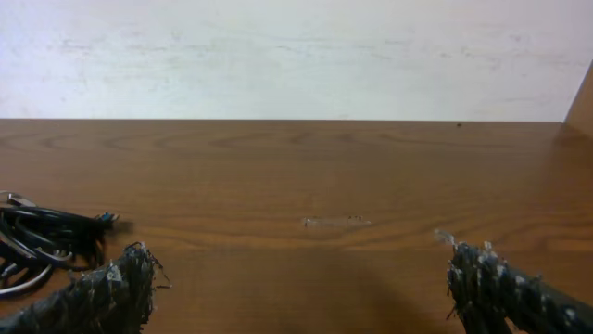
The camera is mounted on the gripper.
What's the distance to the surface at (x=549, y=199) from the camera position?
=> 405 mm
Estimate the real-world distance between the surface at (x=303, y=163) and the surface at (x=255, y=295).
=> 239 mm
the depth at the surface at (x=303, y=163)?
=> 475 mm
I'd like to know the distance between the surface at (x=195, y=183) and the surface at (x=40, y=140).
=> 340 mm
For the log: distance between the surface at (x=549, y=199) and the surface at (x=135, y=173)?
=> 587 mm
What's the depth to the surface at (x=135, y=173)?
=> 448 mm
How far into the scene is the surface at (x=246, y=132), counting from the camera?
=> 570 mm
How far away does the surface at (x=255, y=295) sit from the point where this was shot?
=> 276 mm
